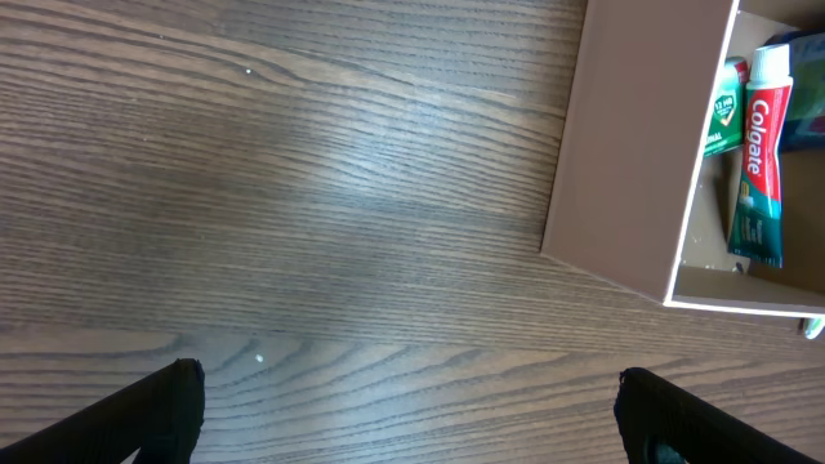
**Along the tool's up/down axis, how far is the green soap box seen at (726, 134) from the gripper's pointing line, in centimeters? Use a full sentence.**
In the tool frame, the up-or-down offset from the tool line to the green soap box is 1.3 centimeters up.

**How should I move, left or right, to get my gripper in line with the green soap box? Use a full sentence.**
In this image, the green soap box sits on the gripper's right.

